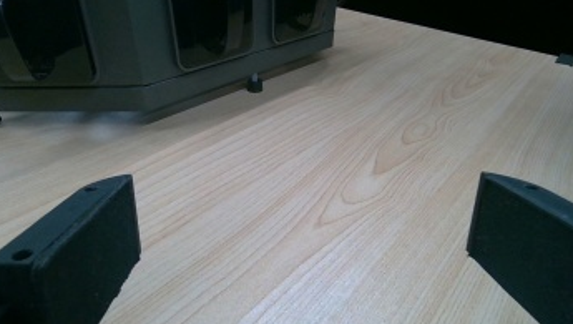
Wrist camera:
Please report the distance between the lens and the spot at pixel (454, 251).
20.1 cm
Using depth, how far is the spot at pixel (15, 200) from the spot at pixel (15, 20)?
11.0 cm
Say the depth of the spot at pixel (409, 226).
21.7 cm
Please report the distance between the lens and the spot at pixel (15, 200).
21.4 cm
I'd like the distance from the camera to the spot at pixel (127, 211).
8.6 cm
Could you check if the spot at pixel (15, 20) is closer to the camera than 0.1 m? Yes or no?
no
